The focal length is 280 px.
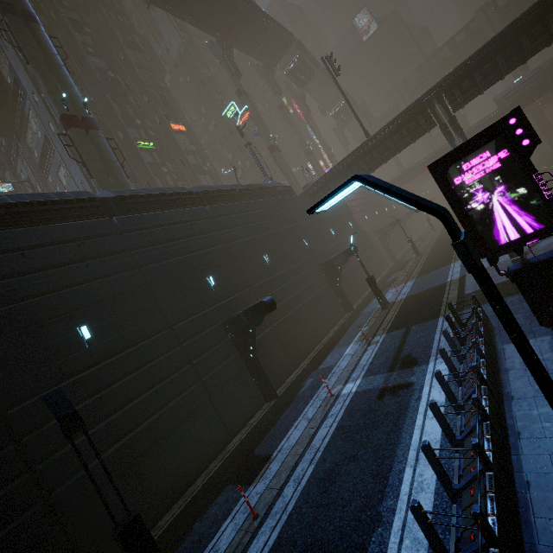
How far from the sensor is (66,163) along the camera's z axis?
24500mm

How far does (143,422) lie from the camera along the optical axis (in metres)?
10.8

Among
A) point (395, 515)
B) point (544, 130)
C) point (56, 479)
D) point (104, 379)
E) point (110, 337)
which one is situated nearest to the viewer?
point (395, 515)

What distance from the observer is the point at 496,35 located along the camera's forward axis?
17531 mm

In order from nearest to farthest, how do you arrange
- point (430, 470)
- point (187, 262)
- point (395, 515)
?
point (395, 515)
point (430, 470)
point (187, 262)

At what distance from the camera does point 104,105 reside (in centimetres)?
2880

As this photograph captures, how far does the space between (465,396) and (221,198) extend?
58.3ft

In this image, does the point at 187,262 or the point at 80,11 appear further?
the point at 80,11

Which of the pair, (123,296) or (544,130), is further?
(544,130)

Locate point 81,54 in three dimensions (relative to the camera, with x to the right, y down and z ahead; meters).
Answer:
(-20.29, -23.17, 28.80)

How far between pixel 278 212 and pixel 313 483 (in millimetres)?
19482

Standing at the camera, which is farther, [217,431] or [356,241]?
[356,241]

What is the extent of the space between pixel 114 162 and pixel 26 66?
49.5ft

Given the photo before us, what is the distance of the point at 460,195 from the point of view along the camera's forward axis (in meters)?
8.05

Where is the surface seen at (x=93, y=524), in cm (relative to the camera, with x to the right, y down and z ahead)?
(-579, 788, 877)

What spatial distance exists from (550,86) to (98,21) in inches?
2470

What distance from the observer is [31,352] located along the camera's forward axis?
943 cm

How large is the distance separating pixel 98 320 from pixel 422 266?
83.4 ft

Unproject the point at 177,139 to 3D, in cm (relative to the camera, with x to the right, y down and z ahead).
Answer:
(-1176, -1628, 3288)

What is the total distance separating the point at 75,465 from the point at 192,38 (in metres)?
63.5

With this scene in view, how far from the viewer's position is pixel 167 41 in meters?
45.0

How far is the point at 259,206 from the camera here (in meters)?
22.0

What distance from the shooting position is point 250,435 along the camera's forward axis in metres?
12.3
